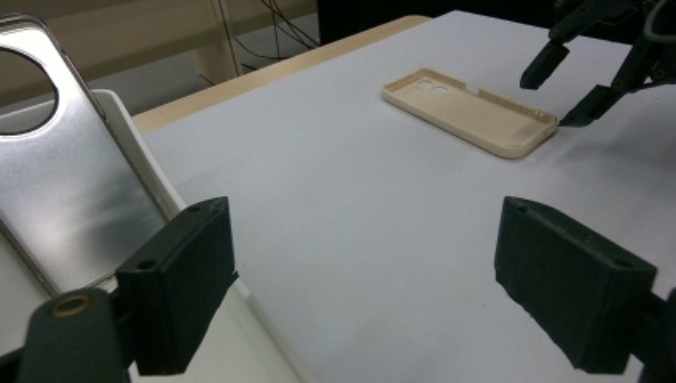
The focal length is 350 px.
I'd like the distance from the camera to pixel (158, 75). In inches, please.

Maybe 86.3in.

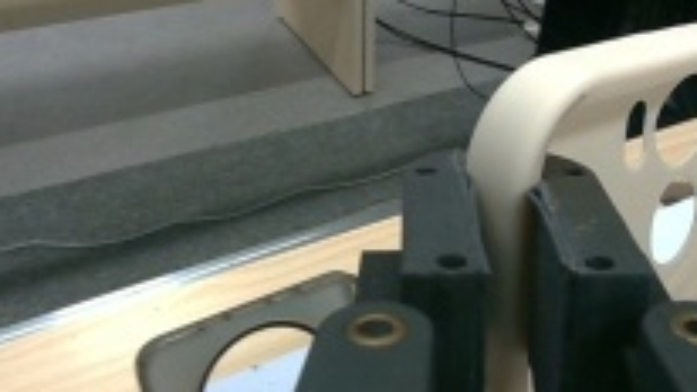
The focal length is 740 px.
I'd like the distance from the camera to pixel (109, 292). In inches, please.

Maybe 55.7in.

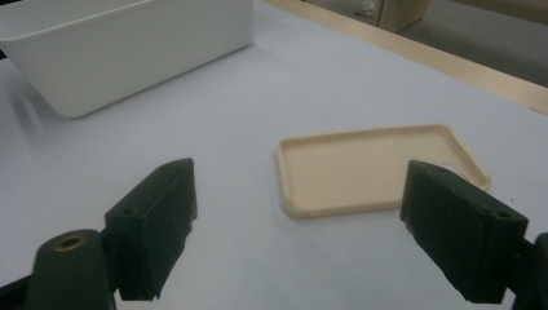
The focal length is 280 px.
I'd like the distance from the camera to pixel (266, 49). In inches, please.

Maybe 15.6in.

